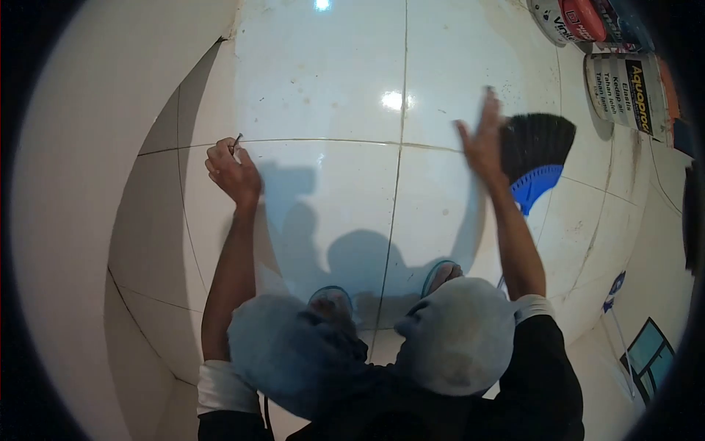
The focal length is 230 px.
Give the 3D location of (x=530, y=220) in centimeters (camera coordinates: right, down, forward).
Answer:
(48.9, 0.5, 49.7)

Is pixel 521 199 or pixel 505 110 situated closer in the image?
pixel 505 110

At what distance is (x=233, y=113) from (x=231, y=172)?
0.439ft

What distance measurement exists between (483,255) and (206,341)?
62.5cm

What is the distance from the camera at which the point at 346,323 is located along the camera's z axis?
20.89 inches

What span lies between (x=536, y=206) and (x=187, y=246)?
0.959 m

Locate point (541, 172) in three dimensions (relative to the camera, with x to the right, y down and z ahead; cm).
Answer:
(48.4, -12.0, 43.6)

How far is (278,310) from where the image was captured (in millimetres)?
192

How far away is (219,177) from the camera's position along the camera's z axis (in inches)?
14.71

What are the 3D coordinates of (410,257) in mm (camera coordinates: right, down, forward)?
(127, 91, 513)

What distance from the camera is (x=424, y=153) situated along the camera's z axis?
0.430m

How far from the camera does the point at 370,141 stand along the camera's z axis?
41.6 centimetres

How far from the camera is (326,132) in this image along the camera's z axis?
405 mm

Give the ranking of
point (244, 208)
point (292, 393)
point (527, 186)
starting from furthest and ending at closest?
point (527, 186) → point (244, 208) → point (292, 393)

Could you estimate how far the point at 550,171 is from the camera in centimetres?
43.9

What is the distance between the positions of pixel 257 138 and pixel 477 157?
447 mm

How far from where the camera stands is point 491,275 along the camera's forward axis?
0.527 metres

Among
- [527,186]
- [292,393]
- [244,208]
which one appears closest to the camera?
[292,393]

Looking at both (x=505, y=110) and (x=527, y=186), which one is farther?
(x=527, y=186)

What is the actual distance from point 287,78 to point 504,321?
0.482 m

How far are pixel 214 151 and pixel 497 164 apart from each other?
0.564m

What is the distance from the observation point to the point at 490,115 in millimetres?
383
